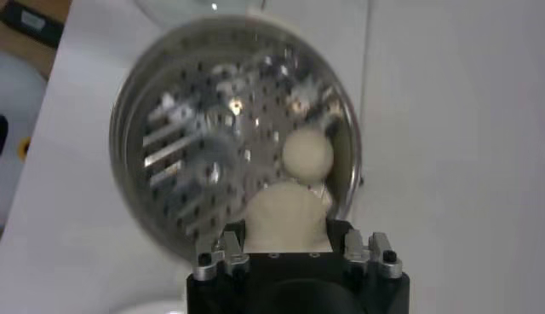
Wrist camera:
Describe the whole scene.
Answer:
A gripper reaches in from the bottom edge, holding a pale, rounded, bun-like item over a shiny round metal pan with holes in its base. Another pale round item sits toward the right side of the pan. The pan rests on a white surface, with parts of other objects visible around the edges.
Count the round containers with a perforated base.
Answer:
One.
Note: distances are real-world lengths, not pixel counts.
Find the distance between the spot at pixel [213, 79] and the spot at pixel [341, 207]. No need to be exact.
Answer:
0.24 metres.
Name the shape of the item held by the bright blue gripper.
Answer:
The gripper is black, not blue; the item looks rounded.
